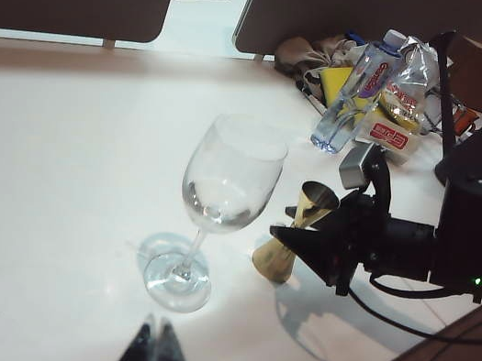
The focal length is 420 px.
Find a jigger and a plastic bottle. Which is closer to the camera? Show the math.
Jigger: pixel (273, 258), depth ≈ 49.1 cm
Plastic bottle: pixel (378, 61), depth ≈ 68.7 cm
Comparison: 49.1 < 68.7
Closer to the camera: jigger
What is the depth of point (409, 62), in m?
0.906
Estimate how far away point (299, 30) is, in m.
1.003
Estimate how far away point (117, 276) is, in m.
0.432
